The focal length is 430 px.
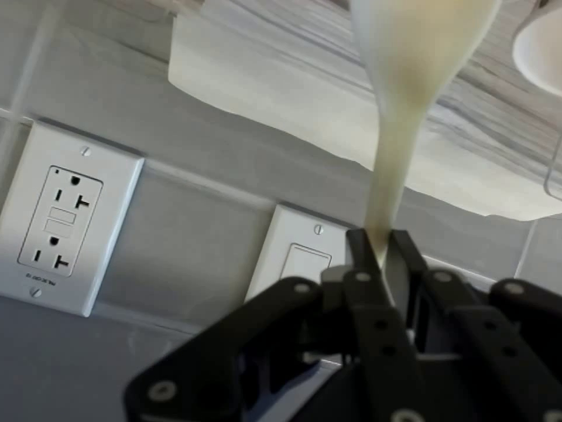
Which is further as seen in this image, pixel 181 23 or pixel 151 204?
pixel 151 204

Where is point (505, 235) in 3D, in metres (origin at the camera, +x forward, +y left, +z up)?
(0.360, -0.192, -0.021)

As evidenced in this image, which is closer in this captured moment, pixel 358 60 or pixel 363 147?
pixel 358 60

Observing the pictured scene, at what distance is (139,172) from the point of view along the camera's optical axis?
0.971 feet

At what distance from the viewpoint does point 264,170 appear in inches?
12.35

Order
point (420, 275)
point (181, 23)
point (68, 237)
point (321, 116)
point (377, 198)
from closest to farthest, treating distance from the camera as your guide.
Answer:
point (420, 275) → point (377, 198) → point (181, 23) → point (321, 116) → point (68, 237)

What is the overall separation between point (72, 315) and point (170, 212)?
0.094m

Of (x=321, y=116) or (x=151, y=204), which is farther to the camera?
(x=151, y=204)

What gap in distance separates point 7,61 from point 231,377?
279 mm

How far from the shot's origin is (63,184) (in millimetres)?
284

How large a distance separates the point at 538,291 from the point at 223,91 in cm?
17.3

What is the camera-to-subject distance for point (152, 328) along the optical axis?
0.307m

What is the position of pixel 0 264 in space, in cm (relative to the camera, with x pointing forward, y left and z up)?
(28.1, 17.9, -3.4)

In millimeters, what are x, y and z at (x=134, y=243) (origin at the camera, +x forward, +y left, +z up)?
(300, 101, -22)

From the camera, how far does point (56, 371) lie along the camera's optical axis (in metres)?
0.296

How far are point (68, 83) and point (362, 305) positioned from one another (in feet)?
0.857

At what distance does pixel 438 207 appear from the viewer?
1.128 ft

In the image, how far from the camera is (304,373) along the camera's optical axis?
12.1 cm

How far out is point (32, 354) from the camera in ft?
0.958

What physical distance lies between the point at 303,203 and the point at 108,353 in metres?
0.173

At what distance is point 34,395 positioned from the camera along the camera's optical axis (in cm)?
29.4

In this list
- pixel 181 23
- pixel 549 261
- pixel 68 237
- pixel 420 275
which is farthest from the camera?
pixel 549 261

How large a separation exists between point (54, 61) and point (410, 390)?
296 millimetres
